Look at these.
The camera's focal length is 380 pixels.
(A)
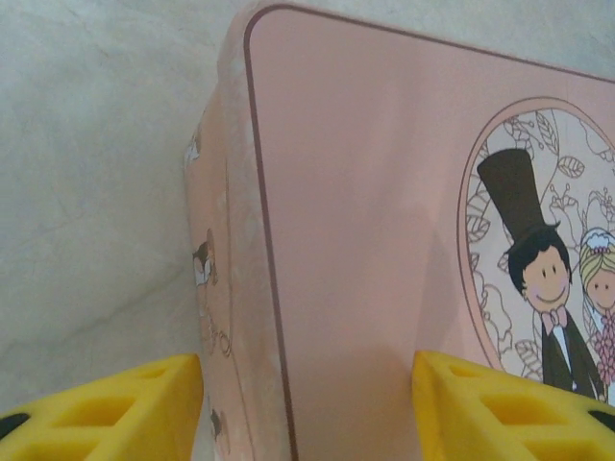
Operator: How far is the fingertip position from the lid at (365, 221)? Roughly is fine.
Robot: 44 mm.
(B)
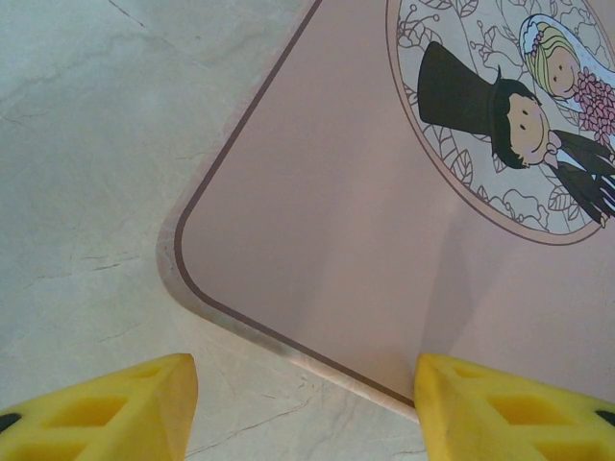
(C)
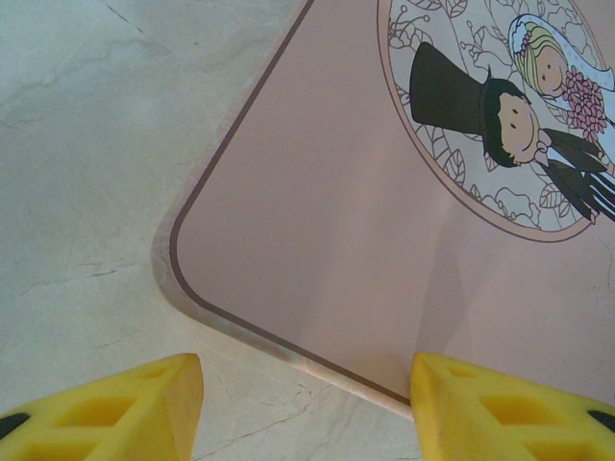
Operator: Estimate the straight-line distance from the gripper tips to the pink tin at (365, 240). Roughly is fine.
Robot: 42 mm.
